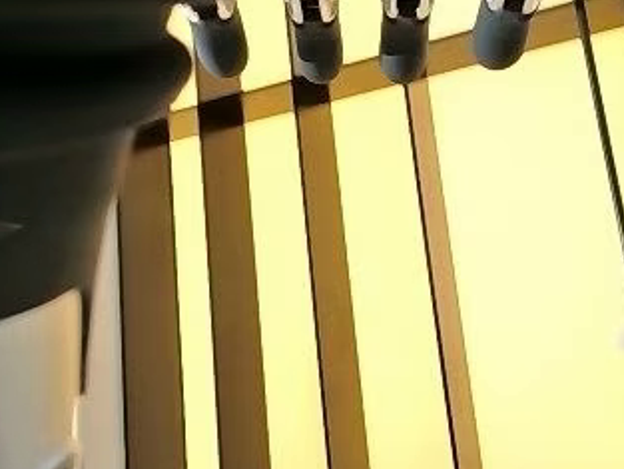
closer to camera: the point at 96,2 or the point at 483,22?
The point at 96,2 sits closer.
I want to know how far the point at 68,344 is from the point at 96,2.
That's roughly 1.5 in.
Where along the depth axis is the point at 96,26, counting from the camera?
About 2.2 in from the camera.
What distance separates the point at 168,76 from the point at 483,22?
Roughly 4.6 in in a straight line.
Estimate the camera's range to the point at 68,344.
Maybe 2.8 in.
How much distance separates the camera from the point at 48,364?
2.7 in.
Depth to the point at 30,14, please.
It's about 2.0 in away.
depth from camera for the point at 168,76
2.7 in or so.
